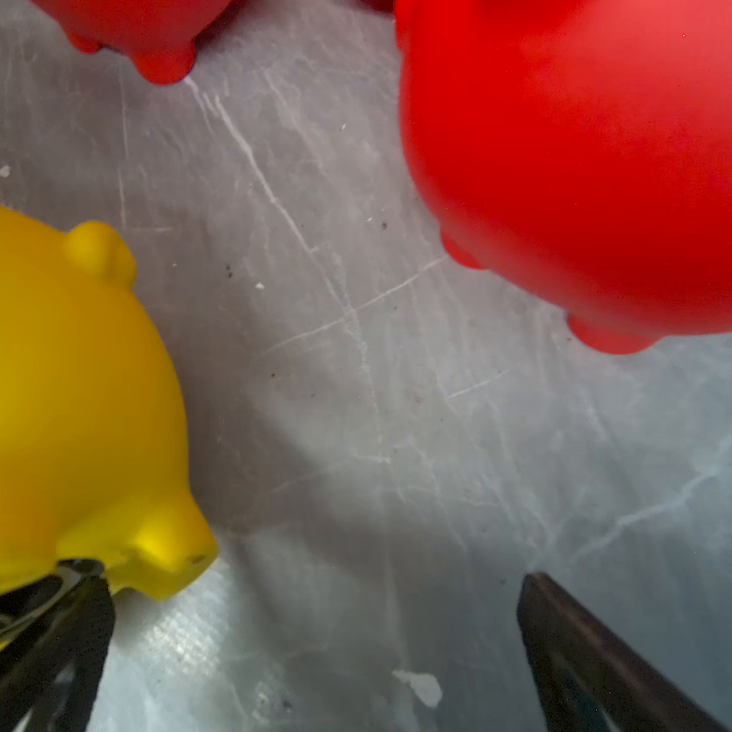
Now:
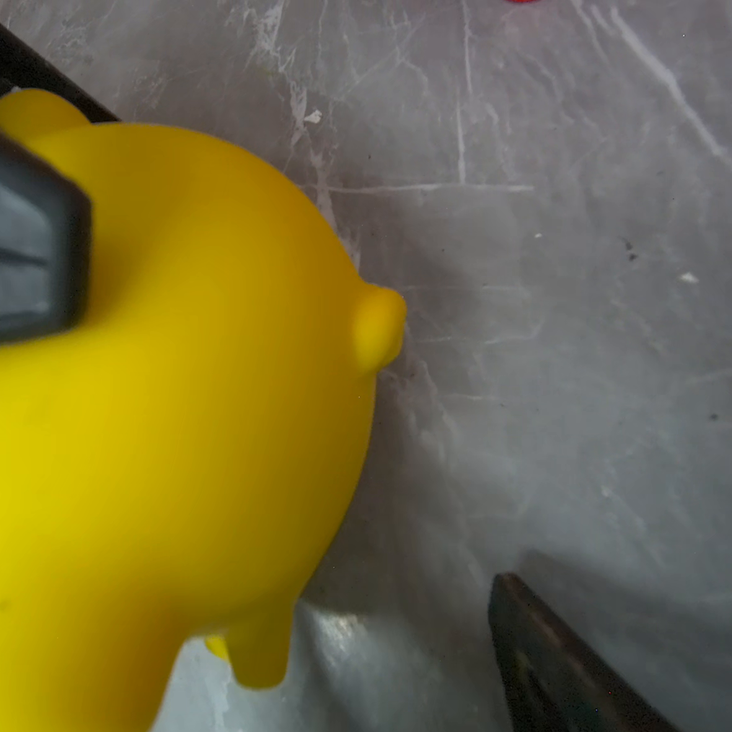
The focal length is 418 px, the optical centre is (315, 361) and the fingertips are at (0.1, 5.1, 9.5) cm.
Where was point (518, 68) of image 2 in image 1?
[159, 136]
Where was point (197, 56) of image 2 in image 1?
out of view
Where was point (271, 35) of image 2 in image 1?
out of view
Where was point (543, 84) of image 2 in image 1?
[176, 150]
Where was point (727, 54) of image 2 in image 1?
[277, 134]
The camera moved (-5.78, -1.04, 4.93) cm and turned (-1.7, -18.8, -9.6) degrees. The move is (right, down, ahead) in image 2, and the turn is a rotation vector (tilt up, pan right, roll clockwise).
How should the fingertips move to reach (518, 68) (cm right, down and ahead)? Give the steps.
In image 1: (159, 136)
Lens distortion: small
With the camera's turn undone = (159, 136) rotated by (1.7, 18.8, 9.6) degrees = (339, 121)
Parallax in x = 339 - 518 = -179 px
Pixels from centre = 339 - 315 = 24 px
Depth = (focal length * move right - pixels from centre * move ahead) / parallax = (418 * (-5.78) - 24 * 4.93) / (-179) = (-2416.04 - 118.32) / (-179) = -2534.36 / (-179) = 14.2 cm
Right of the camera: about 6.9 cm
Down from the camera: about -9.3 cm
Offset = (right, down, depth) - fingertips = (6.9, -9.3, 14.2) - (0.1, 5.1, 9.5) = (6.8, -14.4, 4.7) cm
Between the fingers? no
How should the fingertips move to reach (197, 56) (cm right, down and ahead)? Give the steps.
In image 1: out of view, so can't triangulate
Depth by eye: about 21.7 cm
Right of the camera: about -6.1 cm
Down from the camera: about -14.8 cm
Offset = (right, down, depth) - fingertips = (-6.1, -14.8, 21.7) - (0.1, 5.1, 9.5) = (-6.2, -19.9, 12.2) cm
Between the fingers? no
